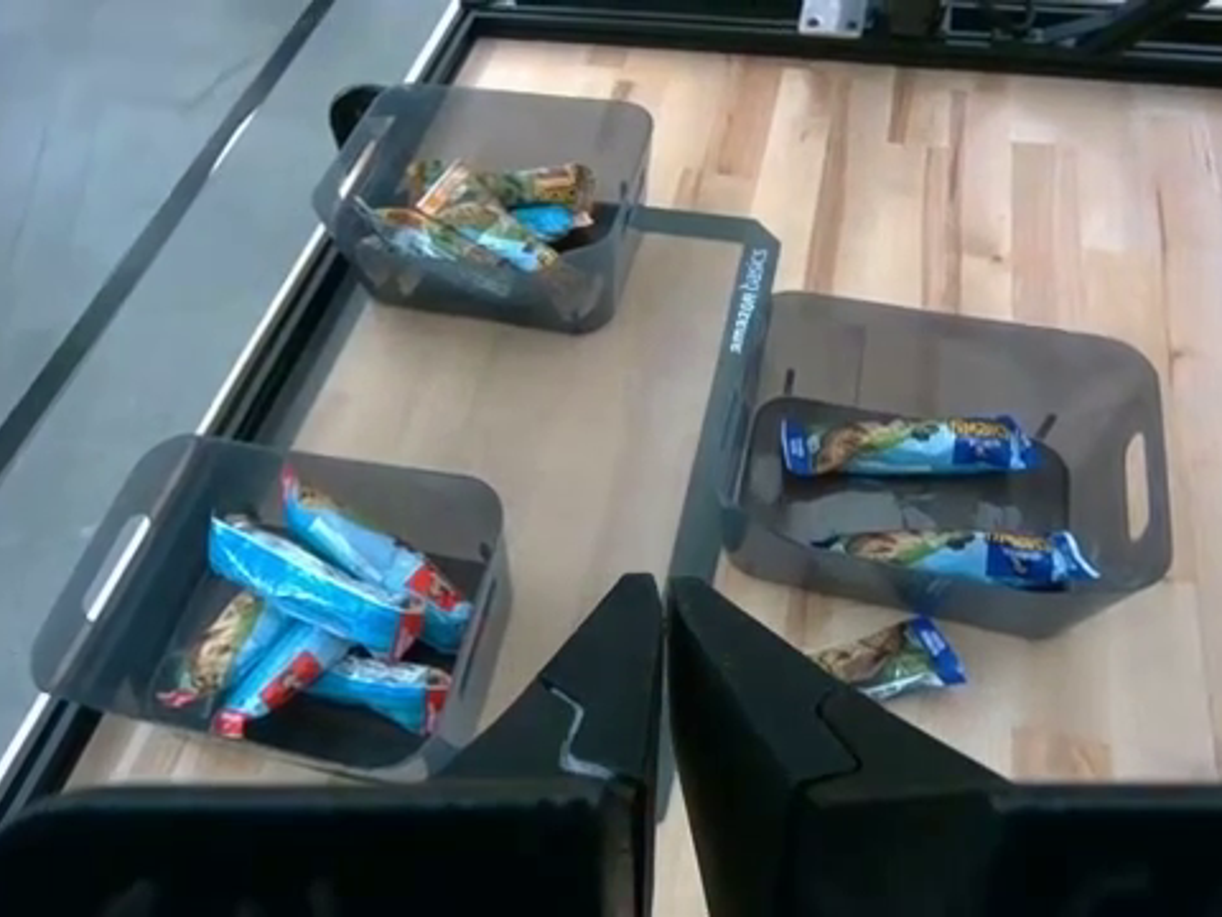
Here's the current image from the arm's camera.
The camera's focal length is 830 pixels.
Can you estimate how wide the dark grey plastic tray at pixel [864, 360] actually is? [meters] I'd put it at 0.211 m.
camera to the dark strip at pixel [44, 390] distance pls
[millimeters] 1651 mm, roughly.
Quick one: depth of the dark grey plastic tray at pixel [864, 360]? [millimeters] It's about 462 mm away.
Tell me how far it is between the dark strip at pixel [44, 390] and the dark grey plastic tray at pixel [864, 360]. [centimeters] The distance is about 172.6 cm.
